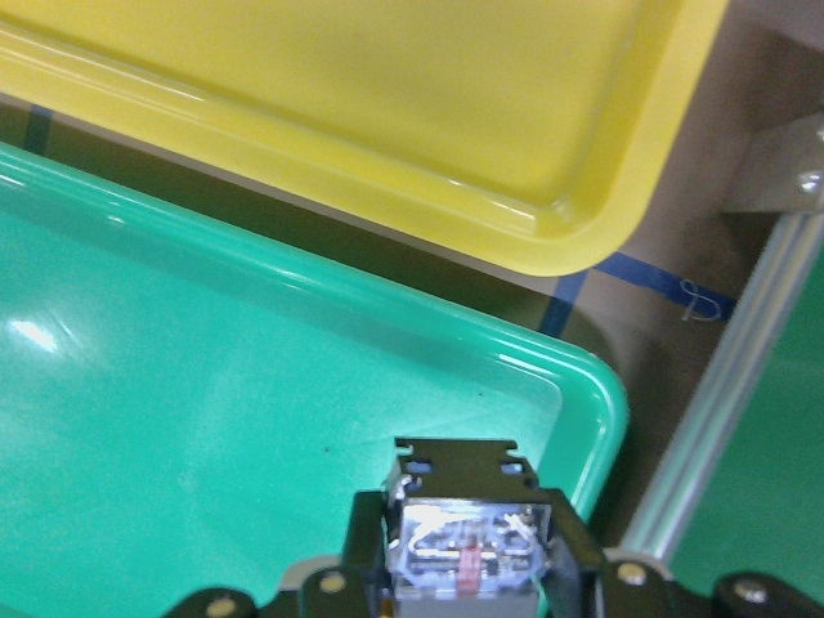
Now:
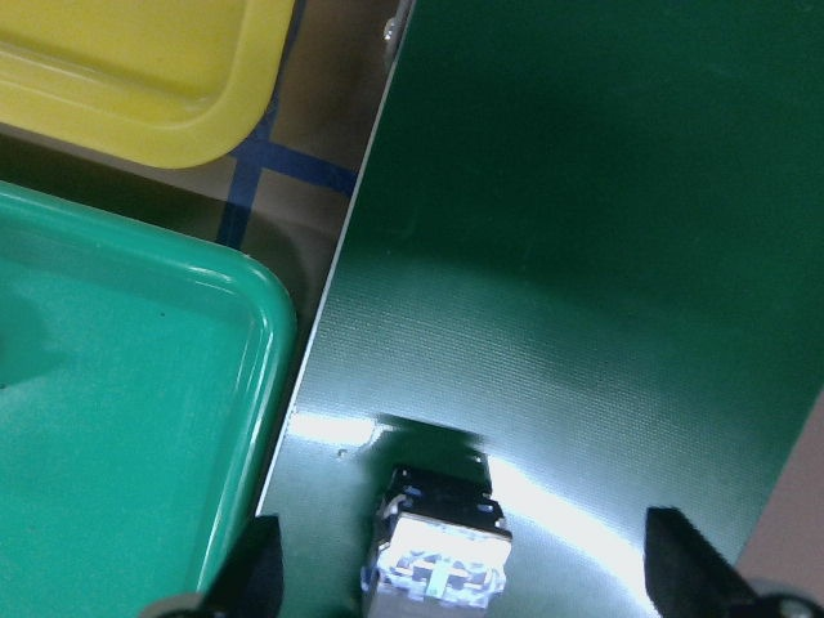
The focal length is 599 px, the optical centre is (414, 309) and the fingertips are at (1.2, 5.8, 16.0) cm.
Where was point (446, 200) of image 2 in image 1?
out of view
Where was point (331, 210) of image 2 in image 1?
[649, 308]
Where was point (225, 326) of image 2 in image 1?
[538, 409]
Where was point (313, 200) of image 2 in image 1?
[632, 298]
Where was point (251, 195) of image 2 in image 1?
[576, 291]
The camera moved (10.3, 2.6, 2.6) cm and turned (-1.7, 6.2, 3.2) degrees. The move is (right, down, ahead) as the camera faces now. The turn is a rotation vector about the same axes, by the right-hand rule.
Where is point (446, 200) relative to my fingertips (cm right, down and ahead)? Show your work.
Same point in image 1: out of view, so can't triangulate
Depth by eye ≈ 16.4 cm
Right of the camera = (x - centre x) · depth / focal length = (446 - 414) · 16.4 / 599 = 0.9 cm
Down from the camera = (y - centre y) · depth / focal length = (200 - 309) · 16.4 / 599 = -3.0 cm
Offset = (right, down, depth) - fingertips = (0.9, -3.0, 16.4) - (1.2, 5.8, 16.0) = (-0.3, -8.8, 0.4) cm
Between the fingers? no
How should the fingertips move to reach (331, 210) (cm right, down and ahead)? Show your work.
Same point in image 1: (649, 308)
Lens distortion: small
Without the rotation = (649, 308) rotated by (1.7, -6.2, -3.2) degrees = (576, 280)
Shift in x = 576 - 331 = 245 px
Pixels from centre = 576 - 414 = 162 px
Depth = (focal length · move right - pixels from centre · move ahead) / shift = (599 · 10.3 - 162 · 2.6) / 245 = (6169.7 - 421.2) / 245 = 5748.5 / 245 = 23.5 cm
Right of the camera = (x - centre x) · depth / focal length = (331 - 414) · 23.5 / 599 = -3.3 cm
Down from the camera = (y - centre y) · depth / focal length = (210 - 309) · 23.5 / 599 = -3.9 cm
Offset = (right, down, depth) - fingertips = (-3.3, -3.9, 23.5) - (1.2, 5.8, 16.0) = (-4.5, -9.7, 7.5) cm
Between the fingers? no
